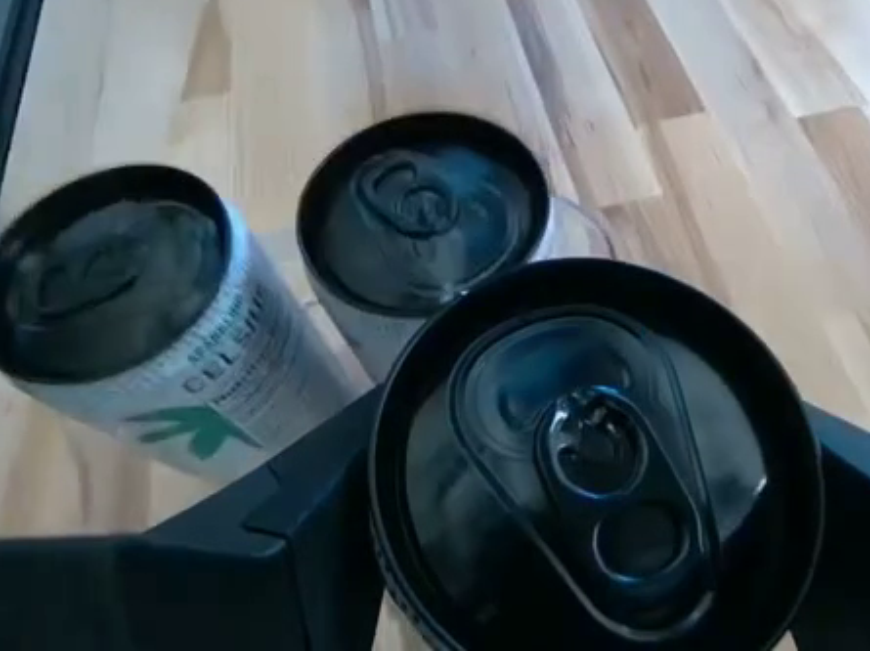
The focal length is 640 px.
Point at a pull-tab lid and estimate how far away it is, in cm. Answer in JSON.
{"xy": [425, 200], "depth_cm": 13.5}
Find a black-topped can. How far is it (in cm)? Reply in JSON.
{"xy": [599, 476], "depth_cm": 7.7}
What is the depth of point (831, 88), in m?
0.365
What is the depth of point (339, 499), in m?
0.073
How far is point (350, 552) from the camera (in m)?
0.078
